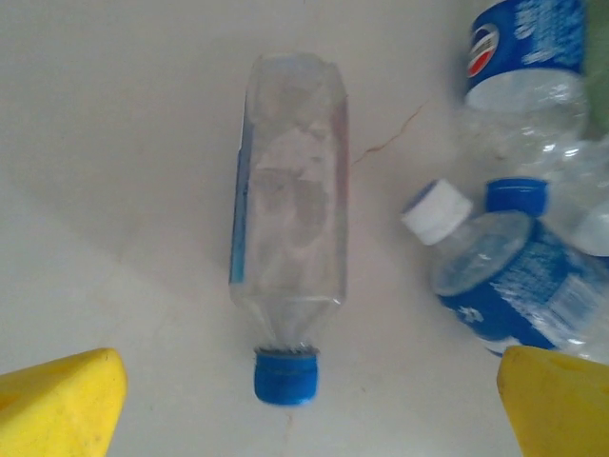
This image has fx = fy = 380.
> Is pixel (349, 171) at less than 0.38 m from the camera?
Yes
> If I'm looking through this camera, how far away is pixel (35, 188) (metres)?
0.201
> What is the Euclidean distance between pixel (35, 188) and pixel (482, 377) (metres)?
0.274
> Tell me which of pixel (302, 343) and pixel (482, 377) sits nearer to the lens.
pixel (302, 343)
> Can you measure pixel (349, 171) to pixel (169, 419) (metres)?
0.168
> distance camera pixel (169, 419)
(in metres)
0.195
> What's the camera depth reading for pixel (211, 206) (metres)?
0.211
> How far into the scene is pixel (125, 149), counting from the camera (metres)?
0.210
